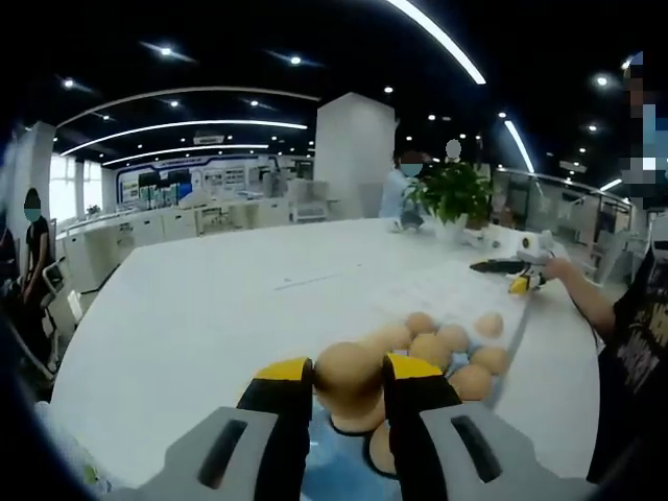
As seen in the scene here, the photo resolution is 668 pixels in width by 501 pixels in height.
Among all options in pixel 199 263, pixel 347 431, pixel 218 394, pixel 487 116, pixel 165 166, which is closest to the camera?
pixel 347 431

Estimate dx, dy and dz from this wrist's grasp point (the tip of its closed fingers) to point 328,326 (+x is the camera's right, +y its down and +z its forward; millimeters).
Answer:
(-18, 54, 186)

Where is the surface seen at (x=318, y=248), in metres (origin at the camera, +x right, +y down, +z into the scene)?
(-0.074, -0.018, 0.690)

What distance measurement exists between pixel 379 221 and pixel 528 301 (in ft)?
3.282

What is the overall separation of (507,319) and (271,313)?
37.1cm

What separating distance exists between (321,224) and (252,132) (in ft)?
17.536

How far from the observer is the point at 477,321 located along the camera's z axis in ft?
0.827

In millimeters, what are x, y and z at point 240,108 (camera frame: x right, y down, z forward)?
(-2094, -3014, 3450)

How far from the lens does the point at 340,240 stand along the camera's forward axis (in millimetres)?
804

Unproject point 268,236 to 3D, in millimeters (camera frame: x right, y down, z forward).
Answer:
(-291, -72, 837)

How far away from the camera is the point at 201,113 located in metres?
3.191

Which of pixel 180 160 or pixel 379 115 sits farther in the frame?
pixel 180 160

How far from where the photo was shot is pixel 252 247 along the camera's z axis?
67.5 cm

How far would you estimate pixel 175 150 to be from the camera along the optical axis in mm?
4378

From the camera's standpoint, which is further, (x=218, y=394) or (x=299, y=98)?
(x=299, y=98)

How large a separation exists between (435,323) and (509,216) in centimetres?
592.8

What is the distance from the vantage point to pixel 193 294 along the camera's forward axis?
360 millimetres

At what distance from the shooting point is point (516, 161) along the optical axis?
390.7 centimetres

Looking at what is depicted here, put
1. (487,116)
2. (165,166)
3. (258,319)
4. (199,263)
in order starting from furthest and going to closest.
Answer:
1. (165,166)
2. (487,116)
3. (199,263)
4. (258,319)

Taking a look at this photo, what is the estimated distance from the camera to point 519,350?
0.224 meters

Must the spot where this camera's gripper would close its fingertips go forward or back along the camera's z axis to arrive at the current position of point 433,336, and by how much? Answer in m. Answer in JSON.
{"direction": "forward", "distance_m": 0.077}

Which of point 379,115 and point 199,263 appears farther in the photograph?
point 379,115

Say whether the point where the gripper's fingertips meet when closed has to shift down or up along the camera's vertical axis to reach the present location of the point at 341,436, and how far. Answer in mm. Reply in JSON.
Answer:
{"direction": "down", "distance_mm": 81}

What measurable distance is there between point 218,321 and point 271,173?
11.071ft

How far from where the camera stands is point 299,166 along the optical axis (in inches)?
205.52

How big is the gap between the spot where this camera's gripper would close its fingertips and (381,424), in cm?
8.0

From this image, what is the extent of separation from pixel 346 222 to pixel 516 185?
545.9 cm
